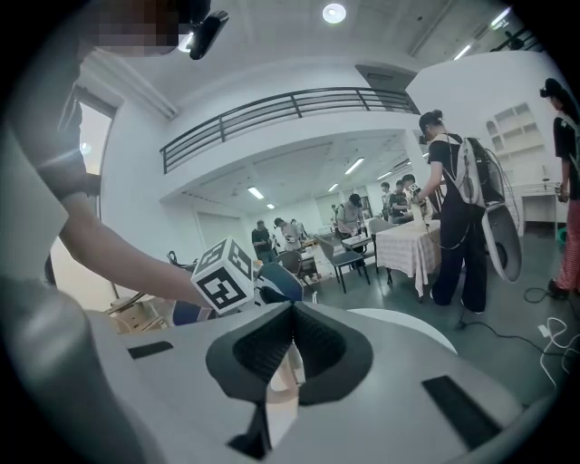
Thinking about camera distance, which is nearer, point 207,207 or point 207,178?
point 207,178

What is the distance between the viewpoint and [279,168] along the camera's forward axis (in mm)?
3669

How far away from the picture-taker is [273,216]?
690.7 centimetres

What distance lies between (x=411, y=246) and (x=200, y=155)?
3621 millimetres

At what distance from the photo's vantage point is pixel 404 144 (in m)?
2.431

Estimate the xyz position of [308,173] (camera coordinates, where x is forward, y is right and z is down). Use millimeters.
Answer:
(4672, 598, -2126)

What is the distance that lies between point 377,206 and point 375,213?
1.439 feet

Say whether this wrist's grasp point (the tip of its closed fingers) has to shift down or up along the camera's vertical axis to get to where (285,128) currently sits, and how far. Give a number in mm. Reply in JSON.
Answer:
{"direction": "up", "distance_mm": 2058}

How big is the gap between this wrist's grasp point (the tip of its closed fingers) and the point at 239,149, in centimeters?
289.8

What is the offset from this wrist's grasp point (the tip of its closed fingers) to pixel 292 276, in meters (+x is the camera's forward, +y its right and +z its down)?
(0.821, 0.009, 0.256)

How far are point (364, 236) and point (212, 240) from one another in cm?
442.1

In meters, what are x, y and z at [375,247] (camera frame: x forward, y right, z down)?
(1.801, 1.214, 0.222)

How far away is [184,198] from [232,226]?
2762 millimetres

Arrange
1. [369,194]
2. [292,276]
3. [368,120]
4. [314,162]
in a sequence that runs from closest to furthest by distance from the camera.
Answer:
1. [292,276]
2. [368,120]
3. [314,162]
4. [369,194]

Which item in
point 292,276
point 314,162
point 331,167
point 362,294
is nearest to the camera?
point 292,276

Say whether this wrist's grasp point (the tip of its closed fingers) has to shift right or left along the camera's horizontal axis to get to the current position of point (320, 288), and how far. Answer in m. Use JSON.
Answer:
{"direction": "right", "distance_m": 0.496}

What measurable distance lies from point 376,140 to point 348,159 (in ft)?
3.718

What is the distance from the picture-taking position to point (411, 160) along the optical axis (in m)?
2.404

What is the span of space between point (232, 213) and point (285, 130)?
459.0 cm

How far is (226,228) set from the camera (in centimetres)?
528.6

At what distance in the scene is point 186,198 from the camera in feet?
10.751

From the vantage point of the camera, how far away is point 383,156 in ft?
14.331

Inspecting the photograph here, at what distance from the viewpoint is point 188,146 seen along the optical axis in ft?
7.961

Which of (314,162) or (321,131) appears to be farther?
(314,162)

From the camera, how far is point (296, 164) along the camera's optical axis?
3740mm

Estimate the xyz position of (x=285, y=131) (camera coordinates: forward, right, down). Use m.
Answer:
(2.261, -0.132, -1.921)

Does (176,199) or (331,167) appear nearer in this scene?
(176,199)
